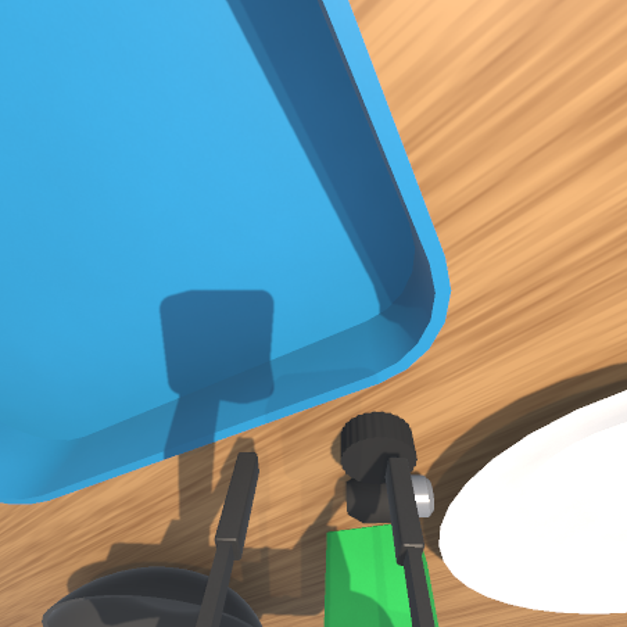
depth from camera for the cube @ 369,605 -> Around 167 millimetres.
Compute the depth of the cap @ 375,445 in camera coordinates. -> Around 139 millimetres.
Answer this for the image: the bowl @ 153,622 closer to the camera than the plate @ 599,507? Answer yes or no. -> No.
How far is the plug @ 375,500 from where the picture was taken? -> Around 153 millimetres.
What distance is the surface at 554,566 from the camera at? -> Around 192 millimetres.
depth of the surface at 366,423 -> Around 143 millimetres.
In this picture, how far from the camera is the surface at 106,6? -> Around 80 millimetres.
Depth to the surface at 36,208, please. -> Around 106 millimetres.
